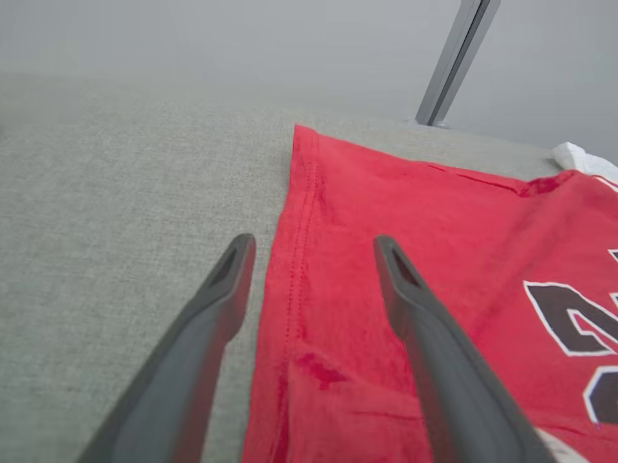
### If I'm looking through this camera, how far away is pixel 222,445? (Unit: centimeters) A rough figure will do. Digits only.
11

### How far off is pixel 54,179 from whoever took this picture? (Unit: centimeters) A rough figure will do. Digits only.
19

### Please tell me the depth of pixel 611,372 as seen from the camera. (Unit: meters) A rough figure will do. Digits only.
0.13

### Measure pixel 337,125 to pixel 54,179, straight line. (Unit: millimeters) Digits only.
213

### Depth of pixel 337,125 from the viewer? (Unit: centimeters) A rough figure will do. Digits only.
29

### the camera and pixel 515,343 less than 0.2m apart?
yes

